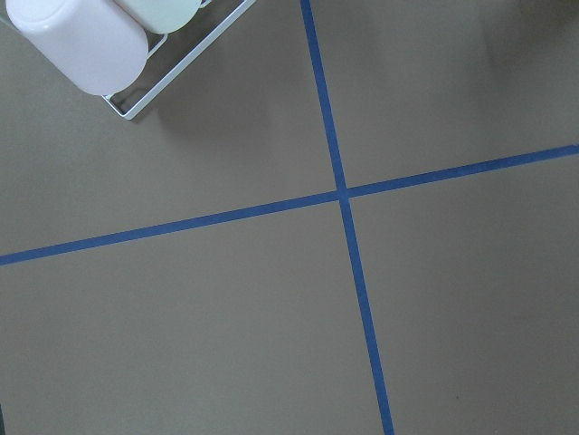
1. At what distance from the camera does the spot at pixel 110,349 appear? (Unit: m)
0.441
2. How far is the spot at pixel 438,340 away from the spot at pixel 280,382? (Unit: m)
0.164
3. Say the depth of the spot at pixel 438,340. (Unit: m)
0.420
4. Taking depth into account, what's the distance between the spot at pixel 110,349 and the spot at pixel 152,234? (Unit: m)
0.128
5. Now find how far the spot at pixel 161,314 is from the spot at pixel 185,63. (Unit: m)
0.261
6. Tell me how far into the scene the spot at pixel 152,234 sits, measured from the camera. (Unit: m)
0.440
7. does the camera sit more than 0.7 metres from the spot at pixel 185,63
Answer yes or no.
no
